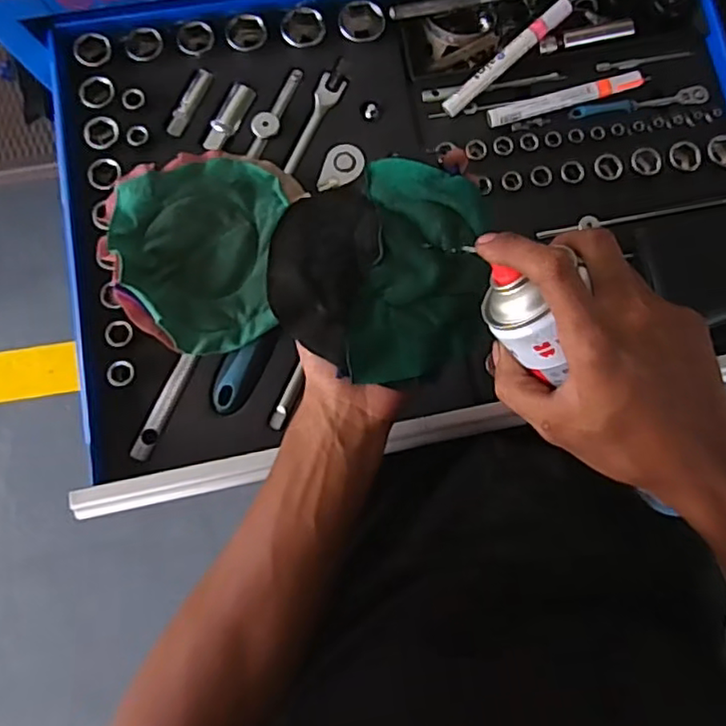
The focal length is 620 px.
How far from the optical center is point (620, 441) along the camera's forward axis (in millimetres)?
318

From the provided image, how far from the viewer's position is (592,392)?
31.5cm

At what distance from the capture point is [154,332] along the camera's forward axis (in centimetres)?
48.9

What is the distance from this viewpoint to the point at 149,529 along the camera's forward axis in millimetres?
1362

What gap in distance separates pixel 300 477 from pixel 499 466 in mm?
157

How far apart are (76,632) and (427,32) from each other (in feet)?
4.355

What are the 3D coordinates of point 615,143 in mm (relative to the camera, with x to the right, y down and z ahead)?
(224, -194, 509)

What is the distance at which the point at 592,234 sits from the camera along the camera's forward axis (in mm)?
328

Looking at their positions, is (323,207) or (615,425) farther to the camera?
(323,207)

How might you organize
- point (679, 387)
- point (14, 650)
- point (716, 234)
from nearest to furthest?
point (679, 387) → point (716, 234) → point (14, 650)

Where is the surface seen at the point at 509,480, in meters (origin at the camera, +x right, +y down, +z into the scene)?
(0.109, 0.083, 0.464)

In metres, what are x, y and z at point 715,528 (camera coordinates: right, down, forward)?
(0.183, 0.084, 0.322)

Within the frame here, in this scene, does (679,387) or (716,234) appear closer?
(679,387)

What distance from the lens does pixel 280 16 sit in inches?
20.64

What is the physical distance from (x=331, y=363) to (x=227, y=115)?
275 millimetres

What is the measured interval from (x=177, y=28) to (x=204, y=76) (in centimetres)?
4.8

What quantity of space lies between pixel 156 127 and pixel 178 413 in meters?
0.243

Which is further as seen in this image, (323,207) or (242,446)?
(242,446)

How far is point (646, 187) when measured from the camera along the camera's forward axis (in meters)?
0.510

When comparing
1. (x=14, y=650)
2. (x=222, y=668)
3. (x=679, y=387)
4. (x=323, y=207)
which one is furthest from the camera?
(x=14, y=650)

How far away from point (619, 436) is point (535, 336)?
6.6 centimetres

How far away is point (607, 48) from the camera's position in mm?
521

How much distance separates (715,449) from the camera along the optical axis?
1.023ft
